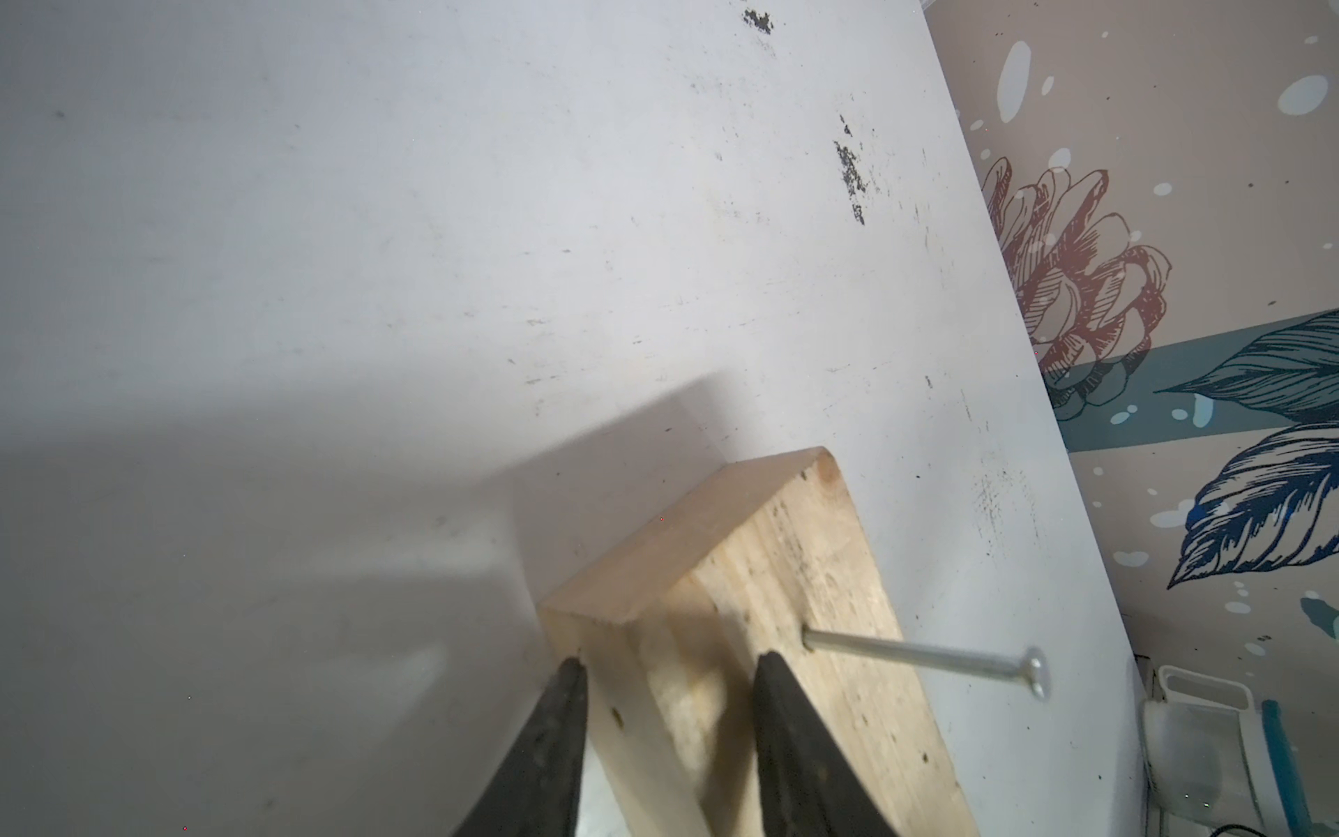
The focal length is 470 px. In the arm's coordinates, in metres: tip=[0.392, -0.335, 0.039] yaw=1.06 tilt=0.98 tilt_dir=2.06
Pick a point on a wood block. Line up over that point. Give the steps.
Wood block: pixel (755, 559)
Spot straight below the gripper: (666, 675)
Gap right in the image ≈ 0.016 m
Gap up in the image ≈ 0.021 m
Image right, in the arm's axes = (cos(yaw), sin(yaw)) = (cos(1.06), sin(1.06)) = (0.489, 0.872)
Image up, in the arm's axes = (-sin(yaw), cos(yaw)) = (-0.872, 0.489)
Move = gap right × image right + gap up × image up = 0.016 × (0.489, 0.872) + 0.021 × (-0.872, 0.489) = (-0.010, 0.024) m
Target = tip + move = (0.392, -0.335) + (-0.010, 0.024) = (0.382, -0.311) m
Length of the move = √((-0.010)² + 0.024²) = 0.026 m
Already lined up (within 0.02 m)? 0.026 ≥ 0.02, so no
